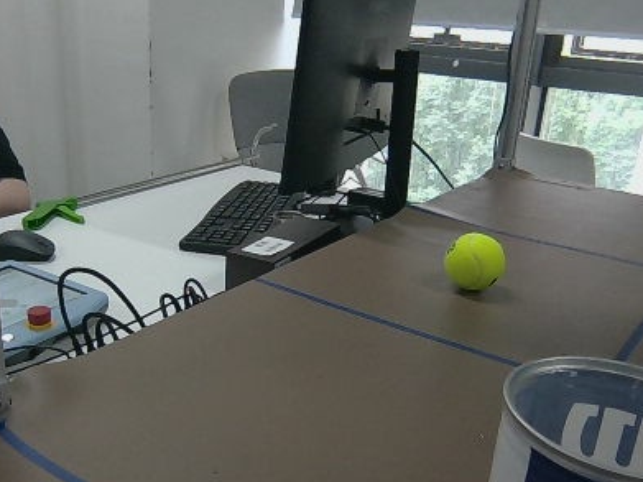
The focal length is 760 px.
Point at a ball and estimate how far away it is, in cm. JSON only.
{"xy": [472, 262], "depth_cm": 88.2}
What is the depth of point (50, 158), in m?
2.729
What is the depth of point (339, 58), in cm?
117.6
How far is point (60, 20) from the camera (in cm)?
252.1
